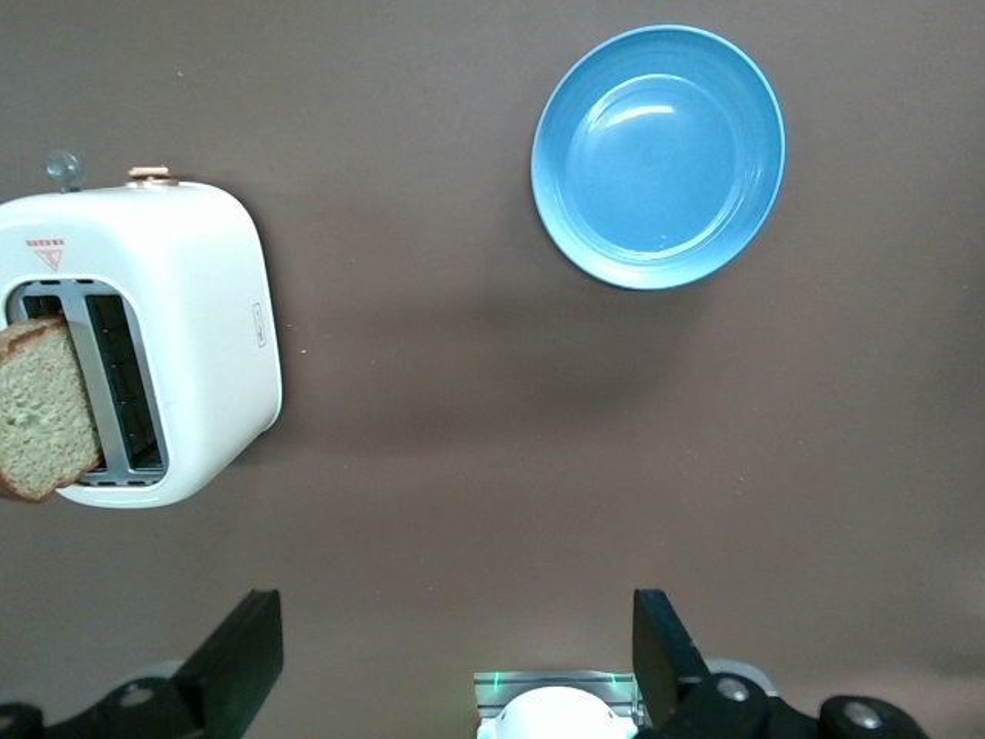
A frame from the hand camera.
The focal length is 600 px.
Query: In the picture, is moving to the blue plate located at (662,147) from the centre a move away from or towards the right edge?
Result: towards
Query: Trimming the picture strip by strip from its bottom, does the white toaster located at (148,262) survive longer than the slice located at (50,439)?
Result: yes
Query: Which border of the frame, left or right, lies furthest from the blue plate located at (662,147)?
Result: left
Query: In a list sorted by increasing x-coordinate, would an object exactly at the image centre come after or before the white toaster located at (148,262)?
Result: after
